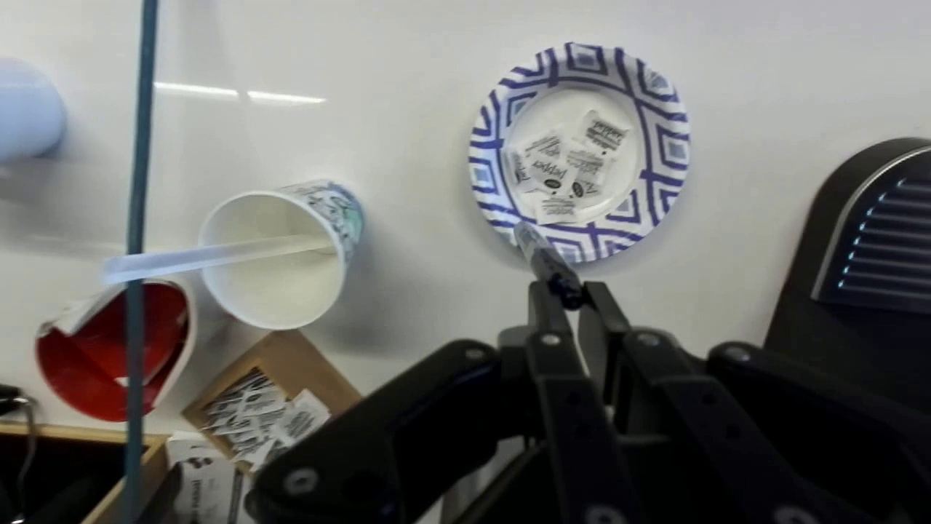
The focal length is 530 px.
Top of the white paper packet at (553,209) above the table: 16 millimetres
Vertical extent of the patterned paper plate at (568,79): 36 millimetres
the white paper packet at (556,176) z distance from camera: 395 millimetres
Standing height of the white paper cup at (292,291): 123 millimetres
